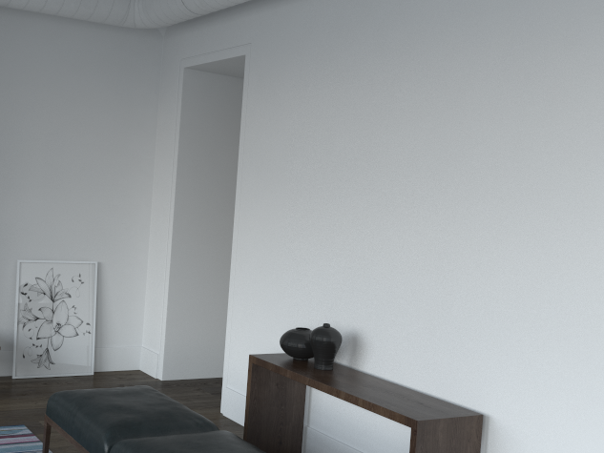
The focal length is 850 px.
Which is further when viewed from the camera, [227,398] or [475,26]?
[227,398]

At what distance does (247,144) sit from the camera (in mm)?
5618

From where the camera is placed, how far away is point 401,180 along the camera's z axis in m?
4.35

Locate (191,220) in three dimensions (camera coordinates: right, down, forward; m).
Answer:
(-0.87, -0.04, 6.61)

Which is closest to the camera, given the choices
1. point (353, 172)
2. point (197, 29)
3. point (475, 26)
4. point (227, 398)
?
point (475, 26)

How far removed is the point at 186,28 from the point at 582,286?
4.01 meters

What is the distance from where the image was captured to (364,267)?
179 inches

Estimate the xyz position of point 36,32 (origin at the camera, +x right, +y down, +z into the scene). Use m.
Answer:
(-1.99, -1.46, 6.20)

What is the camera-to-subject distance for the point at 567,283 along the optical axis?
3.50 meters

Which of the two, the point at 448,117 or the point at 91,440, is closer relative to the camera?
the point at 91,440

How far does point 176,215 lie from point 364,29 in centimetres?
250

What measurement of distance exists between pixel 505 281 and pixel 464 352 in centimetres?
41

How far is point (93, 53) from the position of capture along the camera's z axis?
6461 millimetres

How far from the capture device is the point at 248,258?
5.55 metres

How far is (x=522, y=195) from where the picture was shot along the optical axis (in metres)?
3.71

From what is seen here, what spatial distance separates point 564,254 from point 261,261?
7.56 feet

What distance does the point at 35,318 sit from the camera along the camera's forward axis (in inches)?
248

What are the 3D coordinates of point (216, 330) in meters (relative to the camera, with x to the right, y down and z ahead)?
(-0.69, 0.84, 6.80)

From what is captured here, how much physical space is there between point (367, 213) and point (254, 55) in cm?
163

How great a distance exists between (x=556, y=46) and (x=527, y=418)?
1.55 metres

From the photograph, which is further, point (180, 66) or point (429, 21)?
point (180, 66)

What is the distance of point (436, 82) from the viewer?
4162 mm

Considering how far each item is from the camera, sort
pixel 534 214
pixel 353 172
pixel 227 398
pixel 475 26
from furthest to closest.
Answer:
1. pixel 227 398
2. pixel 353 172
3. pixel 475 26
4. pixel 534 214
